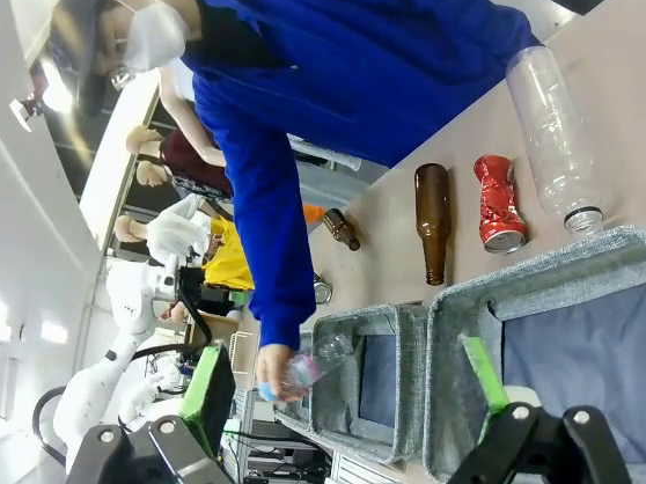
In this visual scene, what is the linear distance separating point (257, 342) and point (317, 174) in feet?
3.075

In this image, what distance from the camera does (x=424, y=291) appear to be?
2.191ft

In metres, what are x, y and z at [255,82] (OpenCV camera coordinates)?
(-0.112, -0.261, 0.652)

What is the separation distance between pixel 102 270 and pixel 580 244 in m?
5.751

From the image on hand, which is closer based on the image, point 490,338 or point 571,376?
point 571,376

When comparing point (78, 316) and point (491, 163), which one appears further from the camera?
point (78, 316)

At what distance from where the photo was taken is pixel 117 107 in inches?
199.32

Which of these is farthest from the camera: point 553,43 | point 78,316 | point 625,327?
point 78,316

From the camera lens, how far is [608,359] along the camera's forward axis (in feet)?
1.057

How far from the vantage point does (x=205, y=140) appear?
1432 mm

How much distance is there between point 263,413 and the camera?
2.688 metres

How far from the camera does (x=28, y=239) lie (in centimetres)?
278.4

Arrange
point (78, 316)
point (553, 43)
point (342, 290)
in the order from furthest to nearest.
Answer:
point (78, 316), point (342, 290), point (553, 43)

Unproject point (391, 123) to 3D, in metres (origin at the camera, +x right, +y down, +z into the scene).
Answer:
(0.125, -0.216, 0.737)

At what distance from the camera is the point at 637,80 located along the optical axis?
13.33 inches

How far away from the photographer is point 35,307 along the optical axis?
3.027 m

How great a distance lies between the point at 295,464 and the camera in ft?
7.521

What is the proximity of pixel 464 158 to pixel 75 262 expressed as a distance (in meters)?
4.507

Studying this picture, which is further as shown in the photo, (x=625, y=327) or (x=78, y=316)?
(x=78, y=316)

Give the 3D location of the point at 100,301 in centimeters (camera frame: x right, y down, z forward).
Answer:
(-295.8, 78.7, 501.3)

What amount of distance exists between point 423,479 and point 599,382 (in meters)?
0.326

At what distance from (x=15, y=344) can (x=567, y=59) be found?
3664 millimetres

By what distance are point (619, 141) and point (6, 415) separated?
11.643 ft
